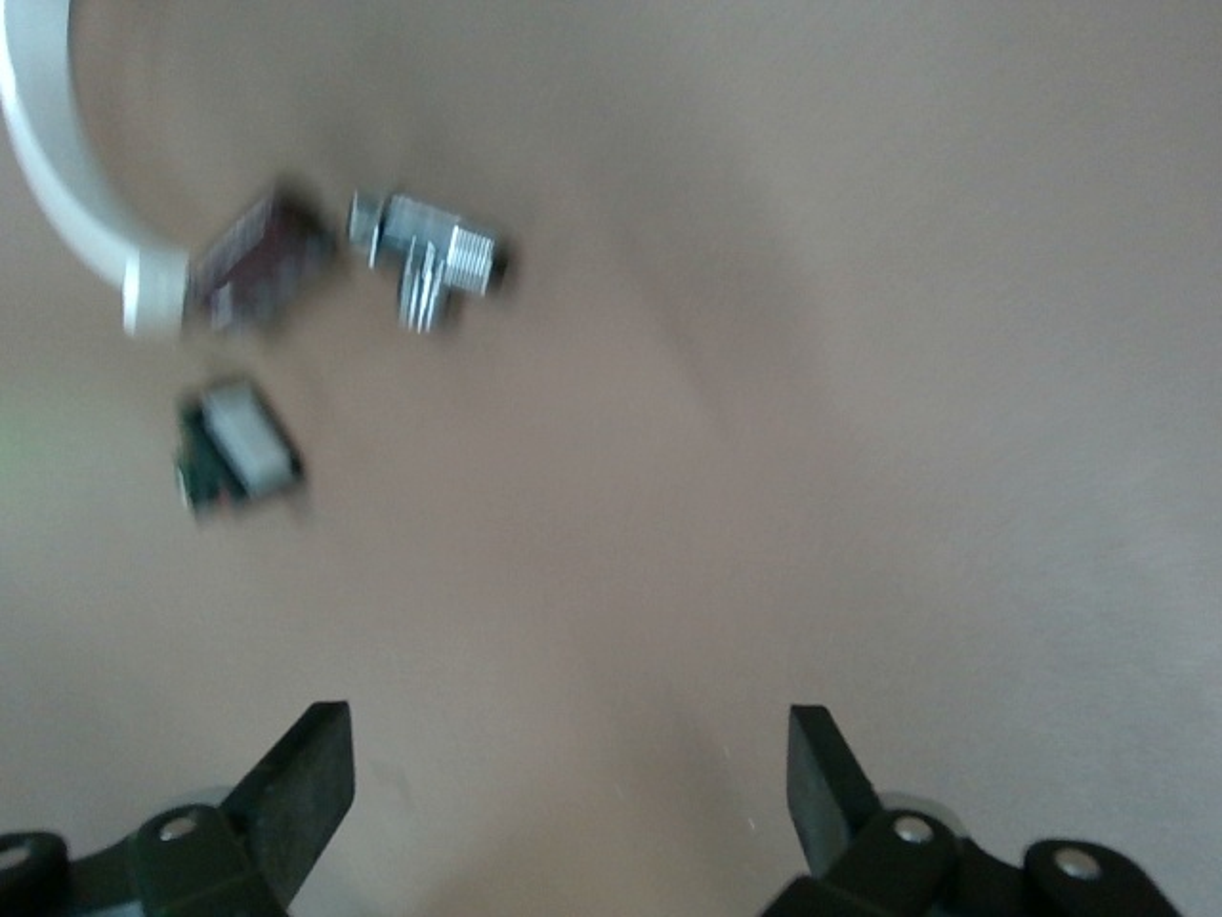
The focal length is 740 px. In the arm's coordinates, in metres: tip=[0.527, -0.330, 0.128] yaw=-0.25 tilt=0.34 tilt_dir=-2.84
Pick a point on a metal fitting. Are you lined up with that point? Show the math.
Metal fitting: pixel (432, 249)
Going straight down, the gripper lands at: (691, 537)
Error right in the picture ≈ -0.092 m
Error up in the picture ≈ 0.110 m
Picture right, in the arm's axes = (cos(yaw), sin(yaw)) = (cos(-0.25), sin(-0.25)) = (0.969, -0.247)
Picture up, in the arm's axes = (-sin(yaw), cos(yaw)) = (0.247, 0.969)
Move = error right × picture right + error up × picture up = -0.092 × (0.969, -0.247) + 0.110 × (0.247, 0.969) = (-0.062, 0.129) m
Goal = tip + move = (0.527, -0.330) + (-0.062, 0.129) = (0.465, -0.201) m
Distance to move = √((-0.062)² + 0.129²) = 0.143 m
Lined up (within 0.02 m)? 0.143 ≥ 0.02, so no
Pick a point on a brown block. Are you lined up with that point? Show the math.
Brown block: pixel (258, 256)
Going straight down, the gripper lands at: (691, 537)
Error right in the picture ≈ -0.168 m
Error up in the picture ≈ 0.109 m
Picture right, in the arm's axes = (cos(yaw), sin(yaw)) = (cos(-0.25), sin(-0.25)) = (0.969, -0.247)
Picture up, in the arm's axes = (-sin(yaw), cos(yaw)) = (0.247, 0.969)
Move = error right × picture right + error up × picture up = -0.168 × (0.969, -0.247) + 0.109 × (0.247, 0.969) = (-0.136, 0.147) m
Goal = tip + move = (0.527, -0.330) + (-0.136, 0.147) = (0.391, -0.183) m
Distance to move = √((-0.136)² + 0.147²) = 0.200 m
Lined up (within 0.02 m)? 0.200 ≥ 0.02, so no
